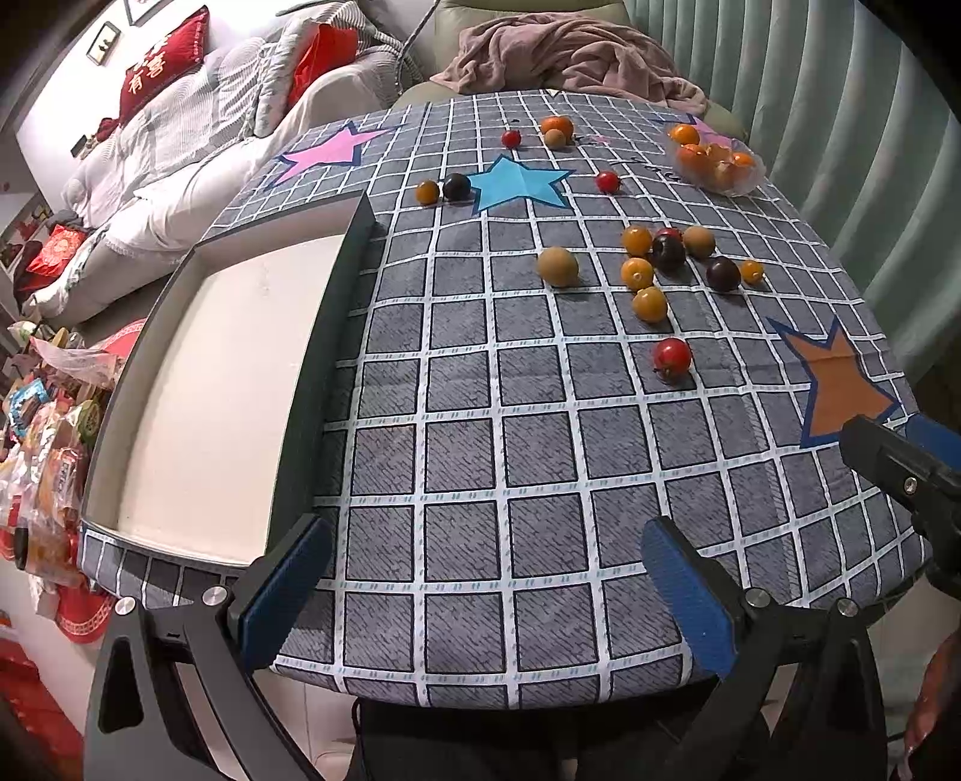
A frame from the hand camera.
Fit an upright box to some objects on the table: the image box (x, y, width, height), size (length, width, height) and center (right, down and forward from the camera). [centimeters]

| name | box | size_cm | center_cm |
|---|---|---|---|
| red cherry tomato | [653, 338, 39, 42] | [2.1, 1.9, 1.6] | [10.6, -1.7, 18.8] |
| brown round fruit | [632, 286, 36, 38] | [2.3, 1.7, 1.6] | [10.3, -5.1, 20.8] |

